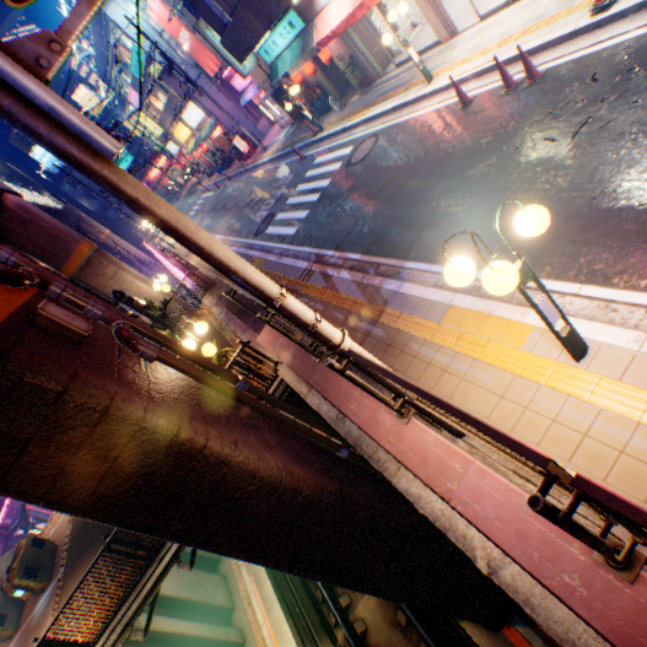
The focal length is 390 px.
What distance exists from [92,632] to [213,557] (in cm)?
901

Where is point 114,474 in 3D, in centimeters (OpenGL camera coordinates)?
(-226, -164, -420)

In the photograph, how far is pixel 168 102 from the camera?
107 ft

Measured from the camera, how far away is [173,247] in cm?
3347

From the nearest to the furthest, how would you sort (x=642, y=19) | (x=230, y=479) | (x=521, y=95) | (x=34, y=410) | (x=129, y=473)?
(x=34, y=410)
(x=129, y=473)
(x=230, y=479)
(x=642, y=19)
(x=521, y=95)

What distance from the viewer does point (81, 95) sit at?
219ft

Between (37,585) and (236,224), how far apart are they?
59.1 ft

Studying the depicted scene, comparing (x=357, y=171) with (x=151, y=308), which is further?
(x=151, y=308)

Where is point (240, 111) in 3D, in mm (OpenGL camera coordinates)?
(-6199, 15677, -29675)

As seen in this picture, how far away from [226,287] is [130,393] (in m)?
12.3

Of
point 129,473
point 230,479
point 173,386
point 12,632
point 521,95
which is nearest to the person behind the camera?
point 129,473

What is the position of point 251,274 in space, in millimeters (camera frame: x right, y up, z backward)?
(-602, 401, -3274)

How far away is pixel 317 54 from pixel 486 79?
7.90 metres

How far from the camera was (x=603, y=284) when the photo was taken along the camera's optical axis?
500 cm

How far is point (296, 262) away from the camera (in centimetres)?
1237

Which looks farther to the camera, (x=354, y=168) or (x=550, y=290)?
(x=354, y=168)

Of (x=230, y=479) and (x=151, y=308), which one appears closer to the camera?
(x=230, y=479)

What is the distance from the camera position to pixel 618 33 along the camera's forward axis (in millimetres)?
7421

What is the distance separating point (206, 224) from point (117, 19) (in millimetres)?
13201

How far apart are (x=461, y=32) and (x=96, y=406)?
14.7 m

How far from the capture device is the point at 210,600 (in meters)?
14.2

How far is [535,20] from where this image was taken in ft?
31.3

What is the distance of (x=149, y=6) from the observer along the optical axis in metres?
24.6
